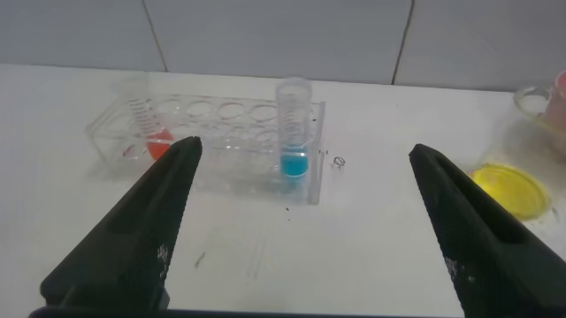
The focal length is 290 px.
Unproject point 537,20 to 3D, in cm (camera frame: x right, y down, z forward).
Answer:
(33.2, -18.4, 36.9)

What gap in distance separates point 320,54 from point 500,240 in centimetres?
42.1

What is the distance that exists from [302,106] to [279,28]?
251 millimetres

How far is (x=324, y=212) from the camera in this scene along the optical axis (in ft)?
0.966

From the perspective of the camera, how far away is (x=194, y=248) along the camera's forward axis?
27.4cm

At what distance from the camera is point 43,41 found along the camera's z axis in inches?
20.78

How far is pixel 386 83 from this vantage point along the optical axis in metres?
0.464

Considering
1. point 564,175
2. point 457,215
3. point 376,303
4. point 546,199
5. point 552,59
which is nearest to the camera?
point 457,215

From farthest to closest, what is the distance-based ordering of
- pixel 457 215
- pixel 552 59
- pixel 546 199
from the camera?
pixel 552 59 > pixel 546 199 > pixel 457 215

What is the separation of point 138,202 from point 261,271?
0.622 feet

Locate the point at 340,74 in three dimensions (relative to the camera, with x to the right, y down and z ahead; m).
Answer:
(0.097, -0.143, 0.469)

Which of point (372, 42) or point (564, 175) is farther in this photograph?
point (372, 42)

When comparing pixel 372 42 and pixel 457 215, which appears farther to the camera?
pixel 372 42

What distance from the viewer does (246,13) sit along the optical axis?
0.429 m

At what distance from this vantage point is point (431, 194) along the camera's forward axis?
4.05 inches

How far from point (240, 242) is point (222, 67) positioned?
335 millimetres

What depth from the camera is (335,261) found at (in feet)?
0.839

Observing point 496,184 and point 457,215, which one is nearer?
point 457,215

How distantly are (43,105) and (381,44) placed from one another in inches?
22.31

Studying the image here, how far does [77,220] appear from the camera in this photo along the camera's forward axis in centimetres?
31.2

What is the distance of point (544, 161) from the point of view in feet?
1.090

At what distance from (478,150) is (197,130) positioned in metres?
0.335

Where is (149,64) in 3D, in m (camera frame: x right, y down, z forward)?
(-0.239, -0.178, 0.521)
